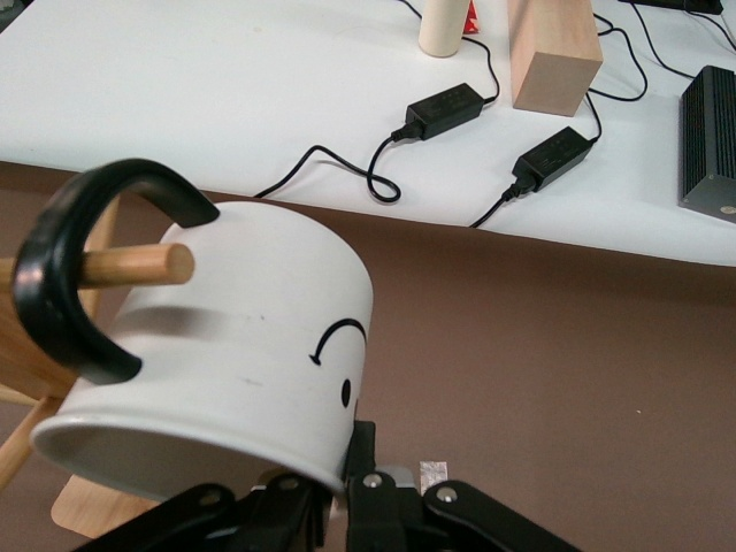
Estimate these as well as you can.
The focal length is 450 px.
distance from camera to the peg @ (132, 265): 97mm.
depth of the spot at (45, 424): 101mm.
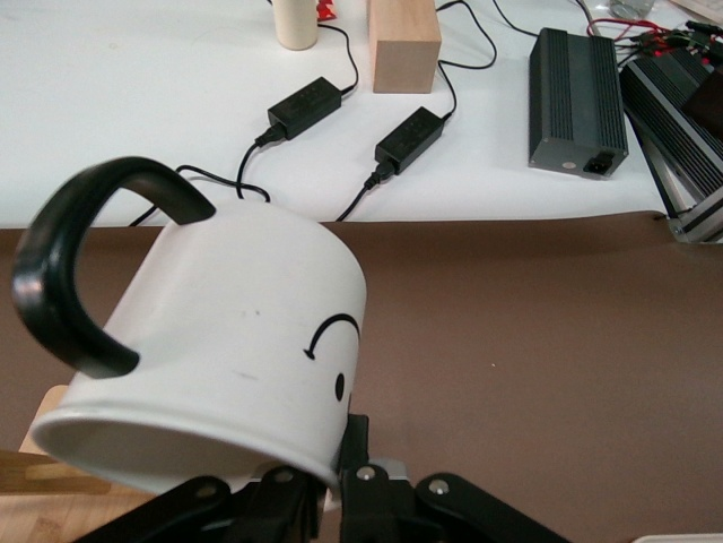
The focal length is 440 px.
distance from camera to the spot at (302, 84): 692mm.
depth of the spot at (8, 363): 463mm.
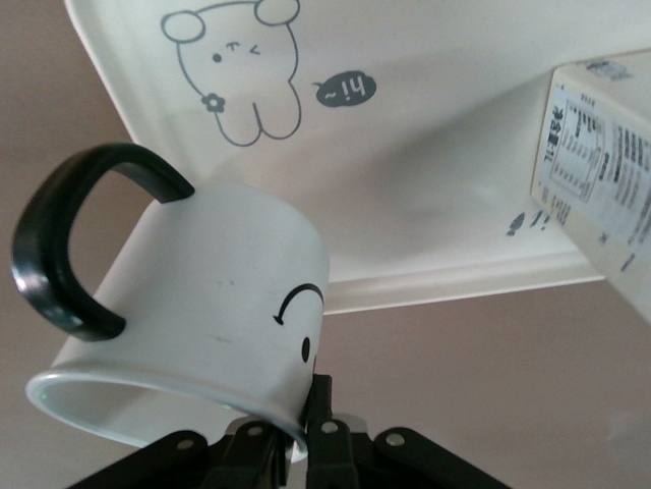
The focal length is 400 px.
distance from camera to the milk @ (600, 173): 164mm.
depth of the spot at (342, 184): 217mm.
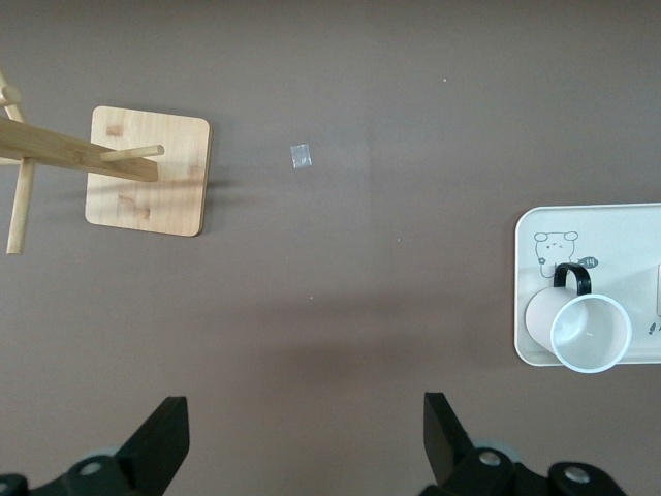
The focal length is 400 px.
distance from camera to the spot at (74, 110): 544mm.
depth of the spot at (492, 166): 538mm.
